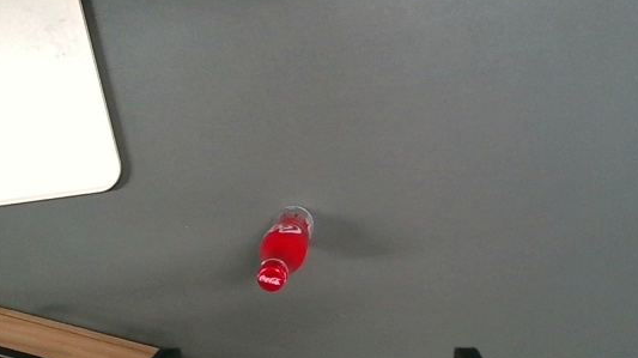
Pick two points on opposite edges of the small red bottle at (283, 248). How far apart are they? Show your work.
True size ≈ 5.1 cm
Opposite edges: (265, 237), (303, 261)
Apparent size = √((303 − 265)² + (261 − 237)²) = 45 px
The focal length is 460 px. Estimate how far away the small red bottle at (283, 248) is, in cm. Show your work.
Distance = focal length × true size ÷ apparent size = 460 × 5.1 ÷ 45 = 52.1 cm
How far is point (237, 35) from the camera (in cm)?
57.7
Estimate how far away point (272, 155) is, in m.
0.612
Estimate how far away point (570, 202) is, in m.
0.629
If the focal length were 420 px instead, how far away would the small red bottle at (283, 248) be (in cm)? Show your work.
Distance = focal length × true size ÷ apparent size = 420 × 5.1 ÷ 45 = 47.6 cm
